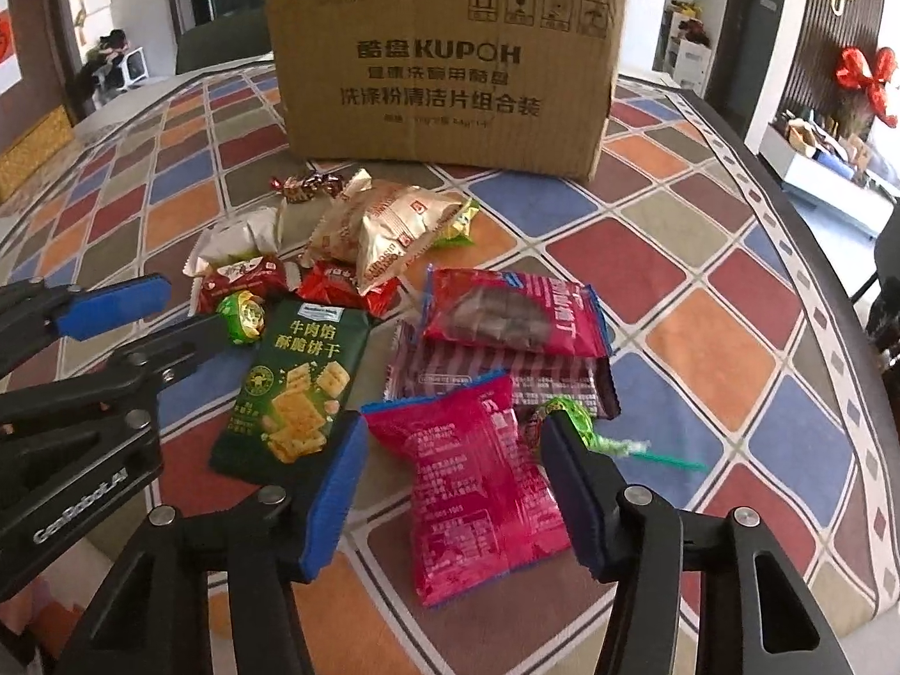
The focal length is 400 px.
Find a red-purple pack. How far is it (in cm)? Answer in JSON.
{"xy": [520, 312], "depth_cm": 16.1}
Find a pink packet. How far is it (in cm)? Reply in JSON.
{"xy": [485, 511], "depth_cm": 10.7}
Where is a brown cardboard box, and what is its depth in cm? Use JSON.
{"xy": [442, 61], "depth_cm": 20.8}
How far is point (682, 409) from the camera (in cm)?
15.3
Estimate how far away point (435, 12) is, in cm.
18.3
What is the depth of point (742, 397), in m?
0.155
